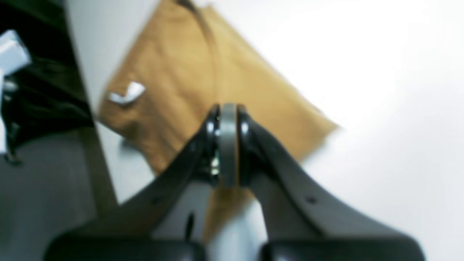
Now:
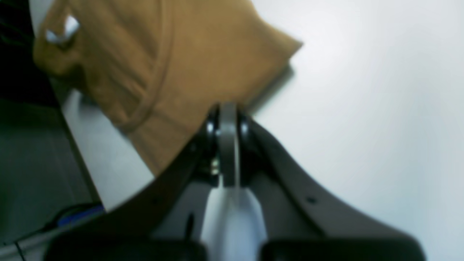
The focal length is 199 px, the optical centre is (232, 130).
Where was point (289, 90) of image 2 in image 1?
[324, 162]
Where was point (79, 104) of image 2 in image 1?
[121, 145]
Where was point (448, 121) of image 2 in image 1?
out of view
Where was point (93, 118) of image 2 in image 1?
[131, 158]
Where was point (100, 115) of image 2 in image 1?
[140, 159]
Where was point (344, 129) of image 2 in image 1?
[376, 207]
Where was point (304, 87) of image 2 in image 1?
[339, 162]
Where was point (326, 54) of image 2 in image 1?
[360, 135]
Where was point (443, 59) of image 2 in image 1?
out of view
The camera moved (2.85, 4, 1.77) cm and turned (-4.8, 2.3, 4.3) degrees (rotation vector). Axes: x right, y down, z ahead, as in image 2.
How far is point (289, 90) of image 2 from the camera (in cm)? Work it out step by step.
Match in image 1: (324, 162)
Lens distortion: small
With the camera's turn undone = (324, 162) rotated by (4.8, -2.3, -4.3) degrees = (315, 138)
Parallax in y = 138 − 90 = 48 px
Pixels from centre = 138 − 130 = 8 px
Depth = (focal length × move down − pixels from centre × move ahead) / parallax = (199 × 4 − 8 × 1.77) / 48 = (796 − 14.16) / 48 = 781.84 / 48 = 16.3 cm
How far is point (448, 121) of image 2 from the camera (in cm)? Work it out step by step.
Match in image 1: out of view, so can't triangulate
Depth by eye ≈ 12.6 cm
